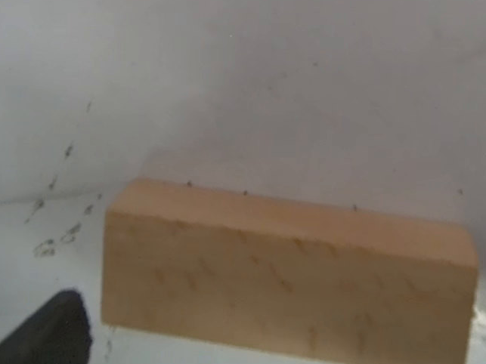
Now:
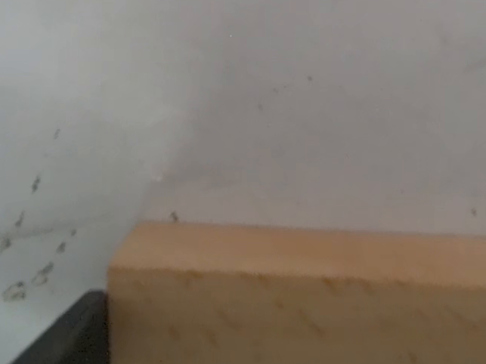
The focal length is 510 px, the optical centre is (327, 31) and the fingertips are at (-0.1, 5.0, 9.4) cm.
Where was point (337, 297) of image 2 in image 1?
[305, 257]
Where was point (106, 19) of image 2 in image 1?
[136, 5]
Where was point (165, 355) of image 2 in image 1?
[150, 295]
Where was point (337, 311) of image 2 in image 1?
[304, 269]
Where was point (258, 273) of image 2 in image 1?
[238, 229]
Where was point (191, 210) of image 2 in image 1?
[205, 178]
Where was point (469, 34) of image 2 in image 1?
[459, 29]
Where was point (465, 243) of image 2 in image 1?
[421, 221]
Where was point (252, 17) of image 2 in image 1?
[265, 7]
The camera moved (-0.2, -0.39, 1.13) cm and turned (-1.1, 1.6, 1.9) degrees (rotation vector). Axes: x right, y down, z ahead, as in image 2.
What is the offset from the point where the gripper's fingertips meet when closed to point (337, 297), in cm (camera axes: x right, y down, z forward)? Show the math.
In image 1: (305, 257)
Lens distortion: small
With the camera's turn undone = (305, 257) rotated by (1.1, -1.6, -1.9) degrees = (298, 247)
Disparity in y = 247 - 297 = -50 px
Pixels from centre = 247 - 31 = 216 px
Depth = (focal length * move down - pixels from centre * move ahead) / disparity = (510 * (-0.39) - 216 * 1.13) / (-50) = (-198.9 - 244.08) / (-50) = -442.98 / (-50) = 8.9 cm
Right of the camera: about 0.2 cm
Down from the camera: about 4.3 cm
Offset = (right, down, depth) - fingertips = (0.2, 4.3, 8.9) - (-0.1, 5.0, 9.4) = (0.3, -0.7, -0.5) cm
Between the fingers? yes
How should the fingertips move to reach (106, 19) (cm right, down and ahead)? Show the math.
In image 1: (136, 5)
Lens distortion: small
With the camera's turn undone = (136, 5) rotated by (1.1, -1.6, -1.9) degrees = (118, 1)
Disparity in y = 1 - 19 = -18 px
Pixels from centre = 1 - 31 = -30 px
Depth = (focal length * move down - pixels from centre * move ahead) / disparity = (510 * (-0.39) - (-30) * 1.13) / (-18) = (-198.9 - (-33.9)) / (-18) = -165 / (-18) = 9.2 cm
Right of the camera = (x - centre x) * depth / focal length = (106 - 327) * 9.2 / 510 = -4.0 cm
Down from the camera = (y - centre y) * depth / focal length = (19 - 31) * 9.2 / 510 = -0.2 cm
Offset = (right, down, depth) - fingertips = (-4.0, -0.2, 9.2) - (-0.1, 5.0, 9.4) = (-3.9, -5.2, -0.2) cm
Between the fingers? no
